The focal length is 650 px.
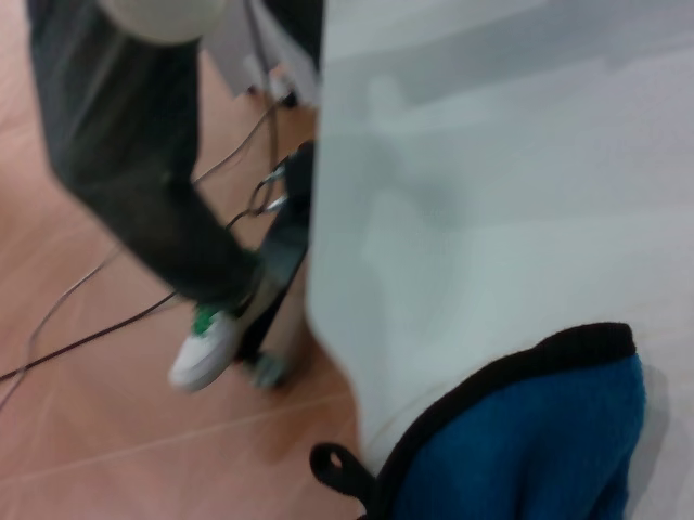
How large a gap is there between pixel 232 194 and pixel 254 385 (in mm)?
512

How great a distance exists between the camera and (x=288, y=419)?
1124mm

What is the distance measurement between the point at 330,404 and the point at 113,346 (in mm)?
539

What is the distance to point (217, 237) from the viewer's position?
1.039 meters

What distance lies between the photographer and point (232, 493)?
1077 mm

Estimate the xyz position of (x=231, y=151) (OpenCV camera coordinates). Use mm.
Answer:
(-304, -274, 1627)

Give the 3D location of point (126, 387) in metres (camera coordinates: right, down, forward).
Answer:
(-0.449, 0.248, 1.301)

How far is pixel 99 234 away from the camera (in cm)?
160.5

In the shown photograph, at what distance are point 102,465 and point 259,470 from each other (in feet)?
1.064

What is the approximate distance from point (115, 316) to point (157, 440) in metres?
0.348

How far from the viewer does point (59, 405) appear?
133.5 cm

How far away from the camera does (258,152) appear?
1566 millimetres

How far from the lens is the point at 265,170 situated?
1.516m

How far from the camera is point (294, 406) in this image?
113.5 cm

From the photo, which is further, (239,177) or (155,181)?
(239,177)

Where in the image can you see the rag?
(531, 444)

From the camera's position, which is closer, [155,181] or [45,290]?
[155,181]
